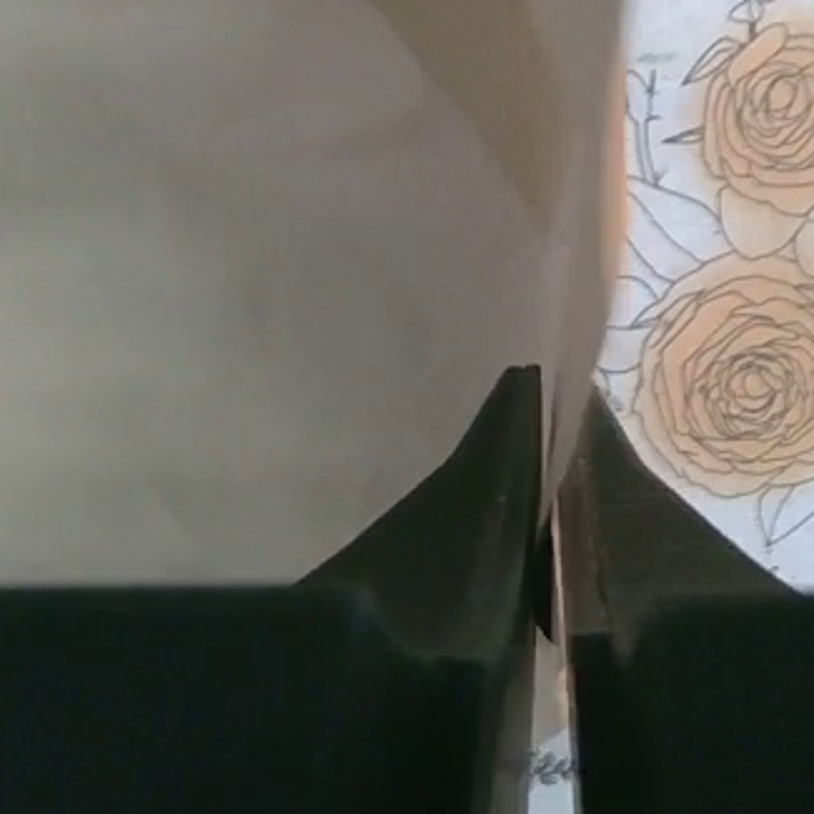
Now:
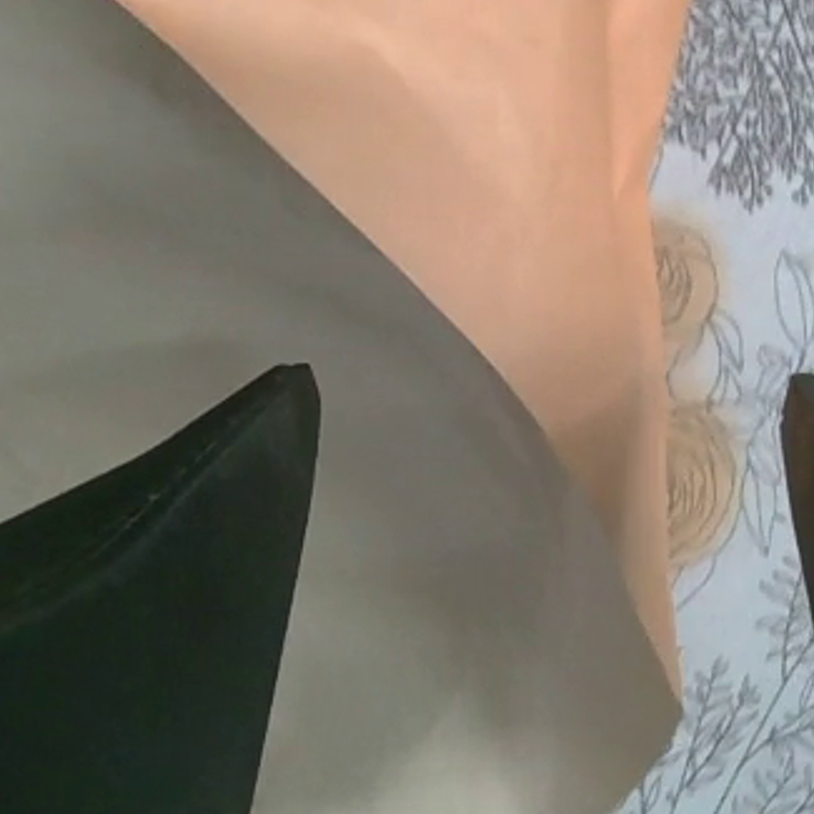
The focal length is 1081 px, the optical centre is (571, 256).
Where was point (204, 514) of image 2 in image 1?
on the gripper
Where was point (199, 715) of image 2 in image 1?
on the gripper
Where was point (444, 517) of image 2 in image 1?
hidden
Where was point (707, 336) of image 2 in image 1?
out of view
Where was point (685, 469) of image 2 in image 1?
[806, 363]
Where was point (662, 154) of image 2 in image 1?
out of view
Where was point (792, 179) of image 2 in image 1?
out of view
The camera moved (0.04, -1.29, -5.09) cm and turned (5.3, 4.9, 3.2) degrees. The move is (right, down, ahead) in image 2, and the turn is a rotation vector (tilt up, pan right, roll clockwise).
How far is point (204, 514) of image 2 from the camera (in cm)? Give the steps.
Same point in image 1: it moves with the camera, so can't triangulate
Estimated depth ~ 10.2 cm
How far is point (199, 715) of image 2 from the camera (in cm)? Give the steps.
Same point in image 1: it moves with the camera, so can't triangulate
Estimated depth ~ 10.1 cm
